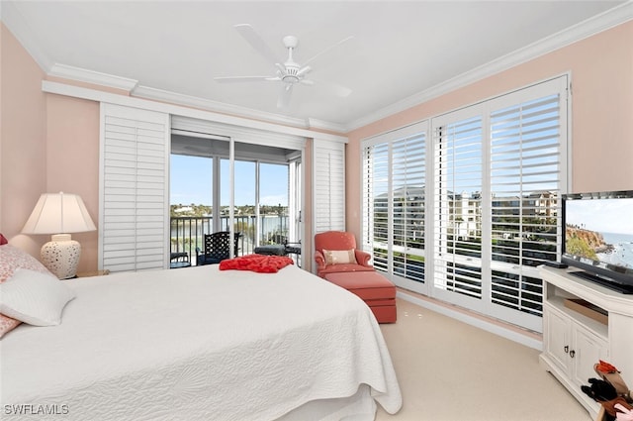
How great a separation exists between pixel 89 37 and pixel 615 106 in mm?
4211

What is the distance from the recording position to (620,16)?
1993 millimetres

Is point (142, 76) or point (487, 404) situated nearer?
point (487, 404)

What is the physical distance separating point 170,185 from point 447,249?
3.52 m

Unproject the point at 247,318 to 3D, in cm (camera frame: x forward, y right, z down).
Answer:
(143, -36, 56)

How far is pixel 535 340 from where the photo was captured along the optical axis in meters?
2.46

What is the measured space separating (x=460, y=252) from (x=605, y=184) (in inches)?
52.7

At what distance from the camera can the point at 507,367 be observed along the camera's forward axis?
7.16 ft

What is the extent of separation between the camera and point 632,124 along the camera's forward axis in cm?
195

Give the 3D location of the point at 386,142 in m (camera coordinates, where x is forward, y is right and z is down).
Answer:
(4.05, 1.03, -1.01)

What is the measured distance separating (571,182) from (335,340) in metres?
2.35

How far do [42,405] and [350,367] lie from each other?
1276 millimetres

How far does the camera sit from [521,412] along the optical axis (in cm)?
170

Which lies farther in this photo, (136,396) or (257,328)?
(257,328)

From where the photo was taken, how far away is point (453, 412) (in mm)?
1697

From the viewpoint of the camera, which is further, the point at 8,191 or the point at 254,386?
the point at 8,191

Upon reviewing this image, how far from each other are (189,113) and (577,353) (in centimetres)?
426

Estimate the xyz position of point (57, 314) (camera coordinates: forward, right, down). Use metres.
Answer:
(1.38, -1.30, 0.52)

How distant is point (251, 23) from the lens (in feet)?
6.97

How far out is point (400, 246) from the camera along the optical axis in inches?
151

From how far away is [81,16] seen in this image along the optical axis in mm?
2080

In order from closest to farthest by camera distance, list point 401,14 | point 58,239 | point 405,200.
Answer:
point 401,14, point 58,239, point 405,200

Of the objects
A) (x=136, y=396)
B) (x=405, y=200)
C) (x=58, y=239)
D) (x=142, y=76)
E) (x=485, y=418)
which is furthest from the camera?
(x=405, y=200)
